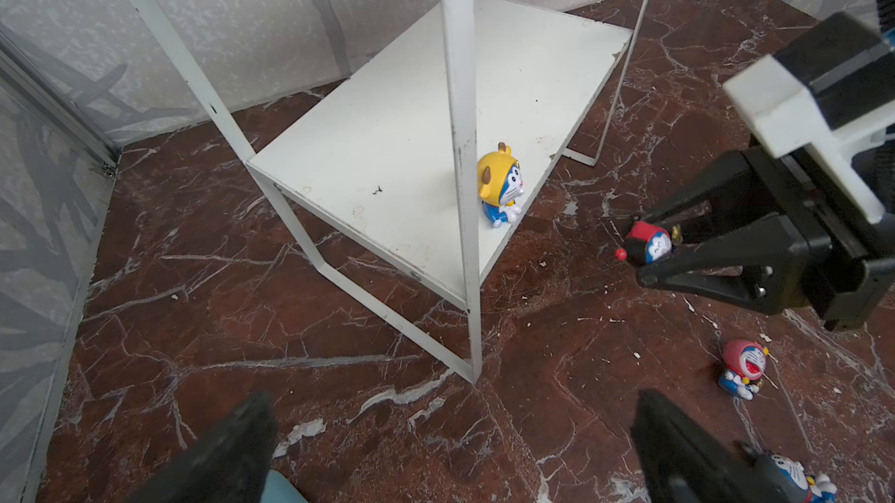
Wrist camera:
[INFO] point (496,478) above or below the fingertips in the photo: below
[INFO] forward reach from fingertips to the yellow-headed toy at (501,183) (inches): 4.8
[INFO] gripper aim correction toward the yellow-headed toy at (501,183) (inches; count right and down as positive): (1.1, -0.2)
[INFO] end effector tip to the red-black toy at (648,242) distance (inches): 7.2
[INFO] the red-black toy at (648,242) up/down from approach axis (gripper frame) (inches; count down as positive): 1.5
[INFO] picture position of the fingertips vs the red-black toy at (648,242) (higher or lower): lower
